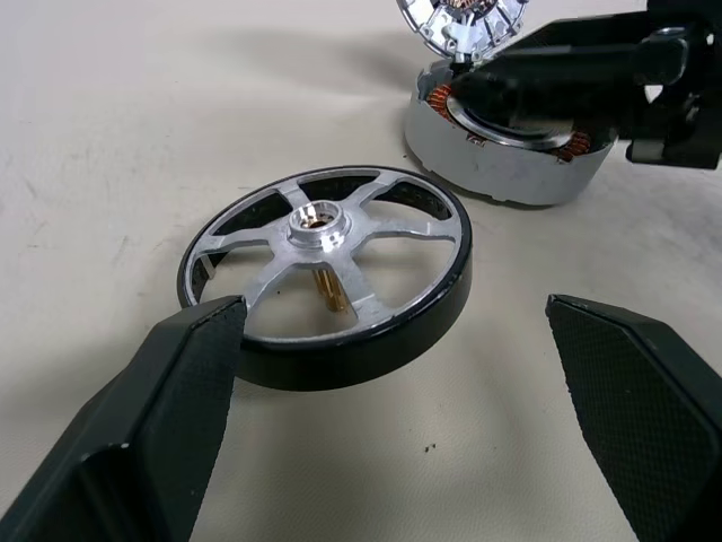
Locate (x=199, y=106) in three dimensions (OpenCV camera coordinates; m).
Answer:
(-0.080, -0.083, 0.219)

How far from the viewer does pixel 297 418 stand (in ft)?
0.38

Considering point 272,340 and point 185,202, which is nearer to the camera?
point 272,340

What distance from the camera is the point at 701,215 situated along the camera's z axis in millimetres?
205

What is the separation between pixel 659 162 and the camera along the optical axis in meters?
0.16

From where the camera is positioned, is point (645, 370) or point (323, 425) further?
point (323, 425)

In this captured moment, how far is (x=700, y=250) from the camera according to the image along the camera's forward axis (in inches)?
7.35

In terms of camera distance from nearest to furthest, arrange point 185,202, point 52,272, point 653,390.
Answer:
point 653,390, point 52,272, point 185,202

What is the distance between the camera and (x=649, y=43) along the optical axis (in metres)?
0.13

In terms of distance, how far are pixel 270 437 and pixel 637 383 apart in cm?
8.2

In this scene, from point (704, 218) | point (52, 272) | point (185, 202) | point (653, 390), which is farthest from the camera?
point (704, 218)

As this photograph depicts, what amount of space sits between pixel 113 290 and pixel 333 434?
8.4 cm

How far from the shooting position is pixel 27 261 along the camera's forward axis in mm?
145

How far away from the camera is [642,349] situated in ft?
0.23

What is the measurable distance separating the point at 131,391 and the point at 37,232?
127 mm

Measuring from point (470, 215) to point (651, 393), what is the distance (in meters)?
0.12

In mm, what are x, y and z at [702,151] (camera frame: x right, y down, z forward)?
(116, -41, 150)

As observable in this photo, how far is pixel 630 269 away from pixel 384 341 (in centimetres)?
12.3

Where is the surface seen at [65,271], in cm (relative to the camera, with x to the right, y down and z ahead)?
(-9.6, -0.1, 14.4)

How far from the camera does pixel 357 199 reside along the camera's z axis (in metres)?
0.13

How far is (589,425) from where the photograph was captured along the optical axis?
0.283 ft

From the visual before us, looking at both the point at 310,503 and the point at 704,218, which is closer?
the point at 310,503
